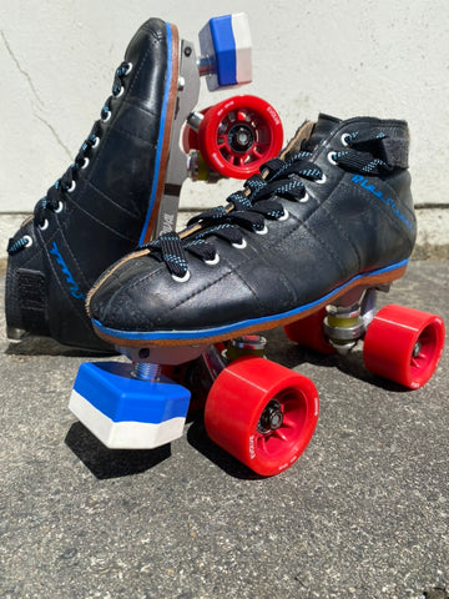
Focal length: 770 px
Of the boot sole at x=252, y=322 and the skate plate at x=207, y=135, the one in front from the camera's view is the boot sole.
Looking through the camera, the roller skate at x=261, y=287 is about 578 millimetres away.
